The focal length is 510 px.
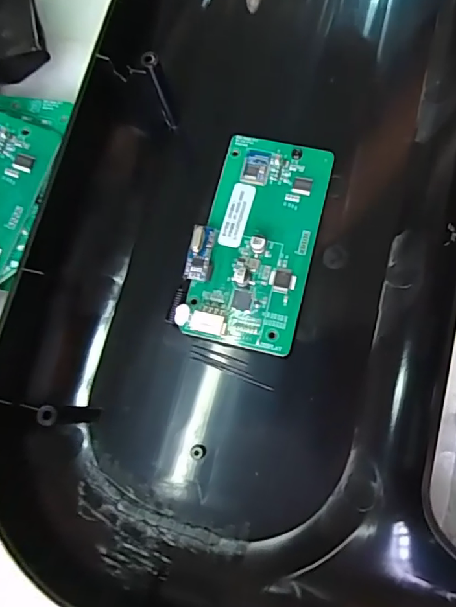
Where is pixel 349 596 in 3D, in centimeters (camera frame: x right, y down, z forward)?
(4.3, 10.4, 18.2)

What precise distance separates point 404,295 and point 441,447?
0.063 metres

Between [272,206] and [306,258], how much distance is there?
28 mm

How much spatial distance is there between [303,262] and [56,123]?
0.134 metres

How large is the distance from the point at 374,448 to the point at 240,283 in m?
0.086

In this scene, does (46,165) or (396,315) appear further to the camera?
(46,165)

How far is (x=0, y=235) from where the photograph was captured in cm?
22.6

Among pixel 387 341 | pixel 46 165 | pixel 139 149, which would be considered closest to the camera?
pixel 387 341

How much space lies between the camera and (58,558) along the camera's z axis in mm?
177

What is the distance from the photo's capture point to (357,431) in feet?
0.678

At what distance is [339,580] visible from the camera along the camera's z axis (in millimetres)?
185

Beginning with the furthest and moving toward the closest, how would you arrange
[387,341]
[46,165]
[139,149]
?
[139,149] > [46,165] > [387,341]

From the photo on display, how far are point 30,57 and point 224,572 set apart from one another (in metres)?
0.237

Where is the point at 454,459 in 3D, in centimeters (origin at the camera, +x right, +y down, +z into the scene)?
(9.0, 6.1, 20.0)

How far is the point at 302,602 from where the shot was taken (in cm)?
18.2

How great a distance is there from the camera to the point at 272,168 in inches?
8.88

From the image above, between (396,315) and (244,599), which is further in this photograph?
(396,315)

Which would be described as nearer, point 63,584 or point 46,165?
point 63,584

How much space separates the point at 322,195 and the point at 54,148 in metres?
0.126

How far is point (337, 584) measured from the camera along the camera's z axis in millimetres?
184

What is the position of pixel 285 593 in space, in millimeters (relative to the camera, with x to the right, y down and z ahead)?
(21, 104, 184)

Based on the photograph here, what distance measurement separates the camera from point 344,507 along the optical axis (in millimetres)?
198

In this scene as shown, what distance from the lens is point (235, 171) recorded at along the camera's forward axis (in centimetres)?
22.8
